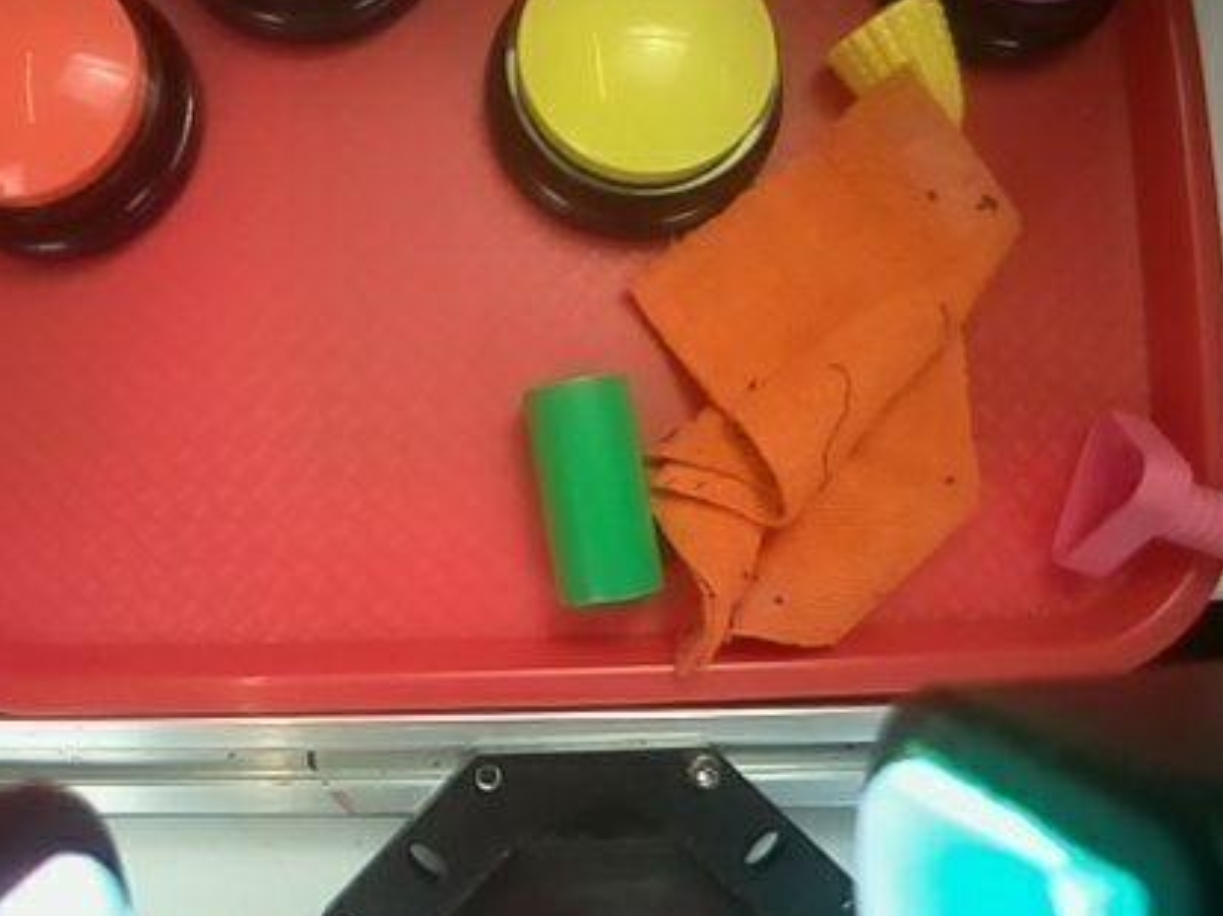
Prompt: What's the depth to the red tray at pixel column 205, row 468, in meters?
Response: approx. 0.279 m

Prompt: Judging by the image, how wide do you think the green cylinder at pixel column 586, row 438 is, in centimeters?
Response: approx. 2.8 cm

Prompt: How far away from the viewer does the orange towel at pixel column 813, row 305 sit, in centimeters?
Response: approx. 26.0 cm

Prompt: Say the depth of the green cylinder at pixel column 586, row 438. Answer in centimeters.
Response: approx. 25.2 cm

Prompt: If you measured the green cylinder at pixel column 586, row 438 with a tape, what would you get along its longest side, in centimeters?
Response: approx. 5.8 cm

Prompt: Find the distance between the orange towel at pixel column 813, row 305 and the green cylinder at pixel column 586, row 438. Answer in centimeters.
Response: approx. 7.2 cm

